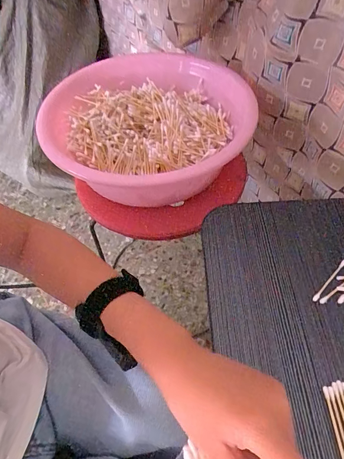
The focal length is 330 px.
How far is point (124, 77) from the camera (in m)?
0.530
